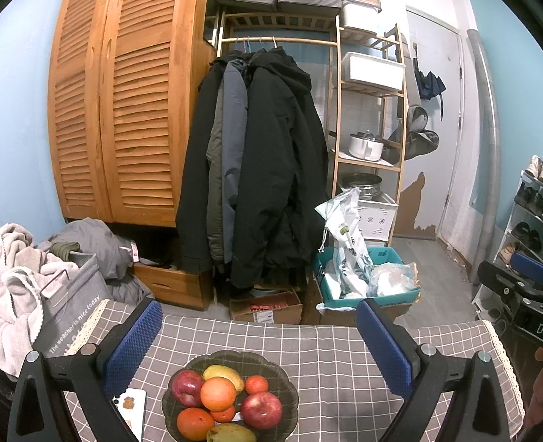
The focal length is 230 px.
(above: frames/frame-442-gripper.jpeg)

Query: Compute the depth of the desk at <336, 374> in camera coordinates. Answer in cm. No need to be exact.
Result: The depth is 39 cm.
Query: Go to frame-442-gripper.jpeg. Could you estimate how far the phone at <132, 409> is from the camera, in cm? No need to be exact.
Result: Maybe 27 cm.
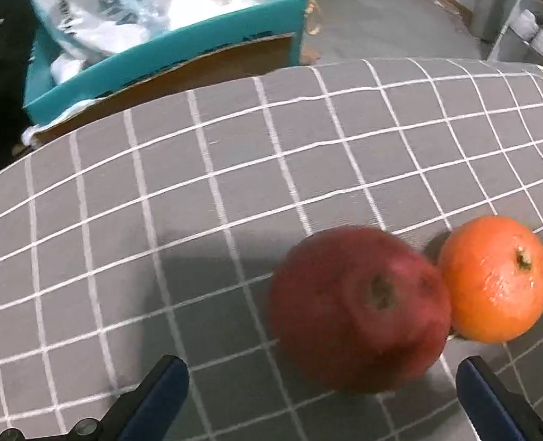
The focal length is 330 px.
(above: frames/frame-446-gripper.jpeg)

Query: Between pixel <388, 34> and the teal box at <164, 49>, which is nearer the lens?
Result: That's the teal box at <164, 49>.
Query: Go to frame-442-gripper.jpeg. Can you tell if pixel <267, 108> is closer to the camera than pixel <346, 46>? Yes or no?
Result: yes
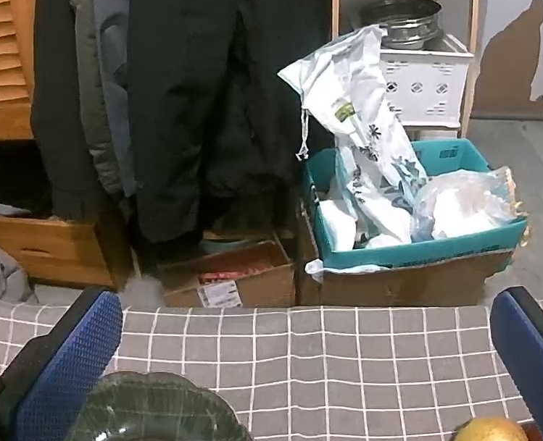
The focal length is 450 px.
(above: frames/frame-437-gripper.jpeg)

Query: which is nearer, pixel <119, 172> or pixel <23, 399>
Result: Closer: pixel <23, 399>
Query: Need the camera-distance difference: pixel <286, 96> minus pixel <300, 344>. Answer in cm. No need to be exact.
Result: 19 cm farther.
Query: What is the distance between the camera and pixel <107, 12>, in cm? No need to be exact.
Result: Pixel <107, 12> sits about 56 cm away.
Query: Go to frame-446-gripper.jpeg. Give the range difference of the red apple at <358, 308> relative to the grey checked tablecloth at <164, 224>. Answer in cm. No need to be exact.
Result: Estimated -7 cm.
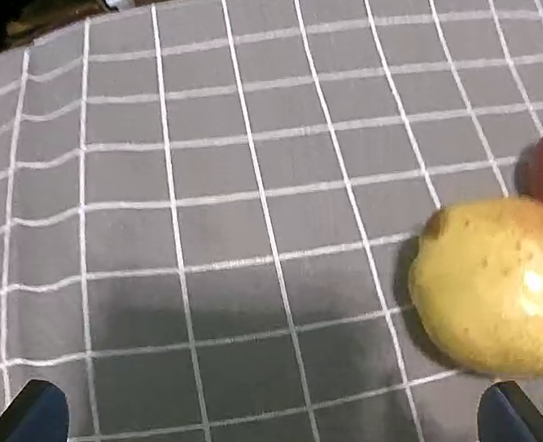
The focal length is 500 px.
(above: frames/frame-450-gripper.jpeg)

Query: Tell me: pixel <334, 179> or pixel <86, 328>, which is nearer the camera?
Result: Looks like pixel <86, 328>.
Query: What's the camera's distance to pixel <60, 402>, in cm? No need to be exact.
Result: About 10 cm.
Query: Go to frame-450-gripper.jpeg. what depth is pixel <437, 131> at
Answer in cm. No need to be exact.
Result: 25 cm, roughly.
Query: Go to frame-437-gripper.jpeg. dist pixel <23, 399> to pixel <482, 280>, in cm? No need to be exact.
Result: That's roughly 80 cm.
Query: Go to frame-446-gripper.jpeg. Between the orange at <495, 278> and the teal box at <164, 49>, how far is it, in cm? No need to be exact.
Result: Somewhere around 36 cm.
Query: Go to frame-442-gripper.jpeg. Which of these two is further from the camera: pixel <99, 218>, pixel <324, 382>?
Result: Pixel <99, 218> is deeper.
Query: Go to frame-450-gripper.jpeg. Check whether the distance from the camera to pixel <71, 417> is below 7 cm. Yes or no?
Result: no
